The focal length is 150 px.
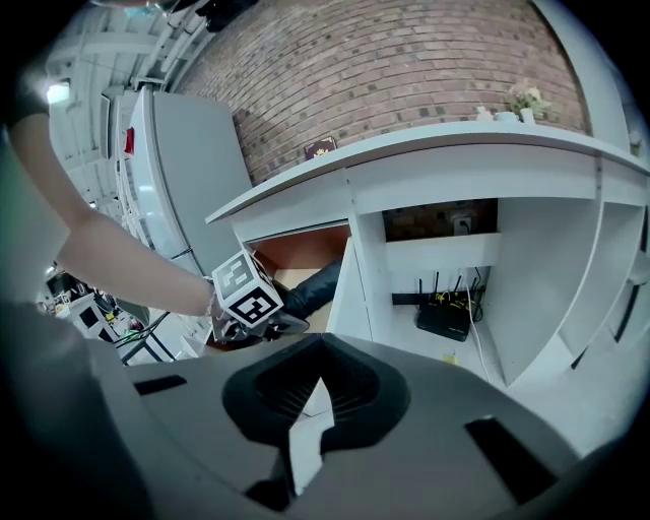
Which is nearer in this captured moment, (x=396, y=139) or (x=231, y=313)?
(x=396, y=139)

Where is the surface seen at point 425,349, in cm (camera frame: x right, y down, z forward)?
(48.5, 43.7, 59.8)

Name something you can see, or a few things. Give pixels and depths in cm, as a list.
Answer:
- drawer (304, 248): 34.7 cm
- router (443, 321): 63.4 cm

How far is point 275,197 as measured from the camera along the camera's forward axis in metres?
0.28

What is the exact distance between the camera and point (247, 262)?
0.19 meters

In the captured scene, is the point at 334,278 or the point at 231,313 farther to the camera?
the point at 334,278

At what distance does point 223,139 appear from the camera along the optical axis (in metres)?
0.66

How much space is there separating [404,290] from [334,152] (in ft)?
2.81

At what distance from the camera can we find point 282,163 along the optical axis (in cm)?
78.8

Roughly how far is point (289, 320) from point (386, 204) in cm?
25.7

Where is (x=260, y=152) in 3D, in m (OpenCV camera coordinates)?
(-0.390, -0.654, 0.803)

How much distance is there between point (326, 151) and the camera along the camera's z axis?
63.6 centimetres

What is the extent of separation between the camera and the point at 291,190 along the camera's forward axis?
0.26m

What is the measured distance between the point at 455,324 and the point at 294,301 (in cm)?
79.3

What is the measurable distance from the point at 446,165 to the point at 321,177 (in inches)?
7.26

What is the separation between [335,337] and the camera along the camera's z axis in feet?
0.32

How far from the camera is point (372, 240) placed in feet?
1.16

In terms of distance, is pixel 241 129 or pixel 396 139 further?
pixel 241 129
